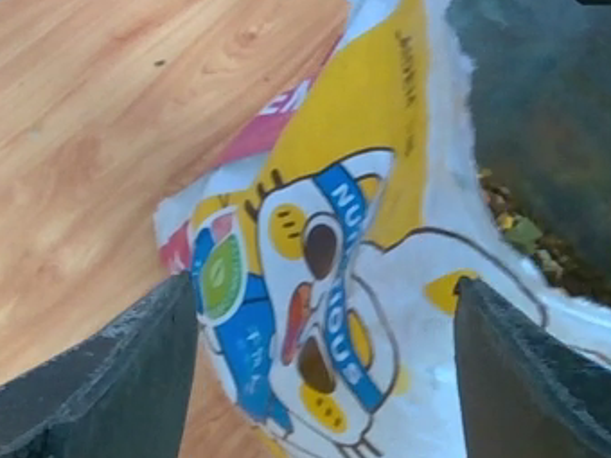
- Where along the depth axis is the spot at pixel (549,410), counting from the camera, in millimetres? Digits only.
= 88
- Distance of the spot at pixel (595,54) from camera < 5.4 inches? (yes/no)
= No.
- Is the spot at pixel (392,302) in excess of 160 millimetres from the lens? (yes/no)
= Yes.
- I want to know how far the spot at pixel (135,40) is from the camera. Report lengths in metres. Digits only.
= 0.571
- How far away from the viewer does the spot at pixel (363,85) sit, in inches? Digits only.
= 11.1
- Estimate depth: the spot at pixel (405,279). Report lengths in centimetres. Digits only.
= 22.4
